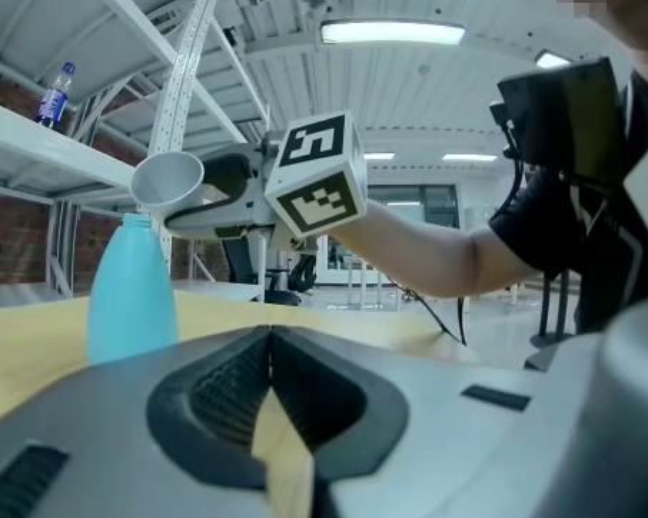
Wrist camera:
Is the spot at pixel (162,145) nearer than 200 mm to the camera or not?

No.

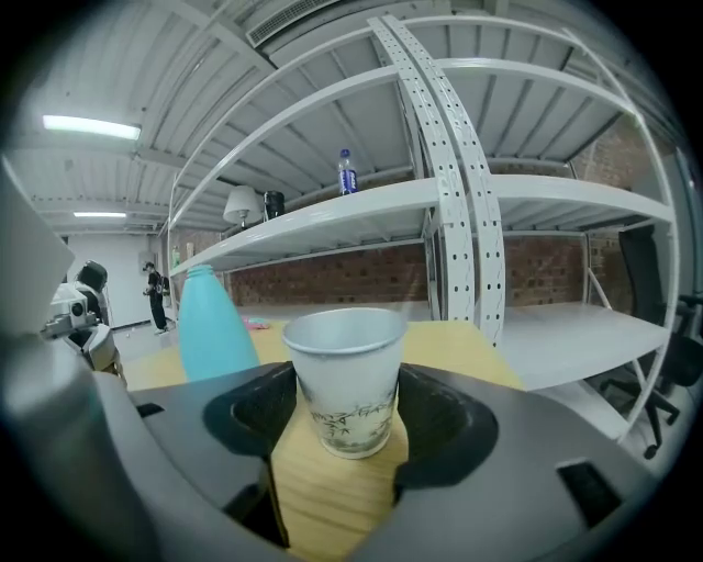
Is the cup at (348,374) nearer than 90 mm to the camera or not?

Yes.

